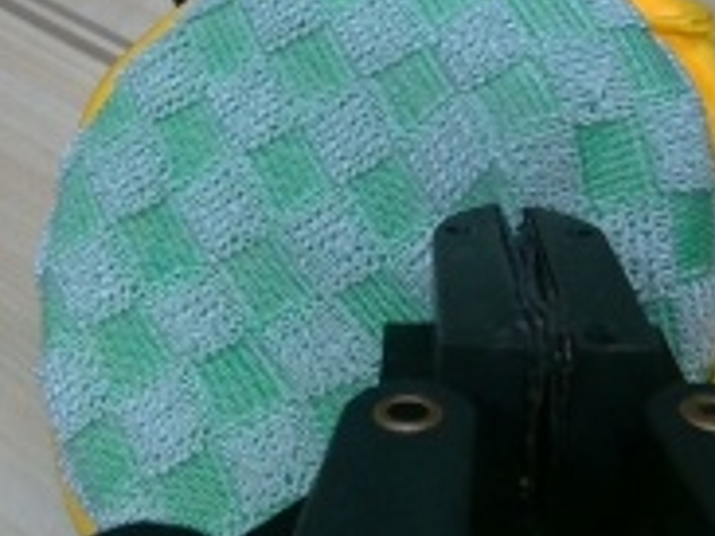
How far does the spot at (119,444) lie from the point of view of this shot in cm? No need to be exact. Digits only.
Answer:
13
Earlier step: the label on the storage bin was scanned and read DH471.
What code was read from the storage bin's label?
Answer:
The storage bin's label read DH471.
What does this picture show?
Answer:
A dark gripper is over a round, green and pale blue-grey checkered textile piece with something yellow beneath it, on a light wood-look surface.
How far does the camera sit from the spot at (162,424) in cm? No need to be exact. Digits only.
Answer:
13
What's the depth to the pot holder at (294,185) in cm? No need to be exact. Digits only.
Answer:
13
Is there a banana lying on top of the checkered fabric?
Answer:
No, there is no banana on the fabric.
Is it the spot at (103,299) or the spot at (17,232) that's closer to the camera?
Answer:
spot at (103,299)
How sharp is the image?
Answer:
Somewhat blurry and low-resolution.
